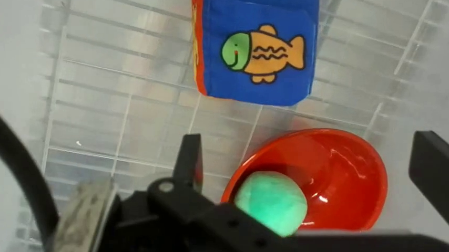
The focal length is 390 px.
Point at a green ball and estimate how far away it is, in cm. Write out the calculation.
Location: (272, 202)
Opposite edges: (245, 180), (303, 219)
Span in the image = √((303 - 245)² + (219 - 180)²) = 70 px
Real span ≈ 7.0 cm
Distance from the camera = focal length · real span / span in the image = 390 · 7.0 / 70 = 39.0 cm
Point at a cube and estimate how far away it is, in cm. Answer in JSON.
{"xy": [260, 42], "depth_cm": 25.2}
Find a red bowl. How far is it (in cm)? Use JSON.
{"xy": [342, 178], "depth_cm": 41.2}
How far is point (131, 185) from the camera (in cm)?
38.3
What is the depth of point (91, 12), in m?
0.309
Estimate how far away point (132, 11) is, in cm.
31.4
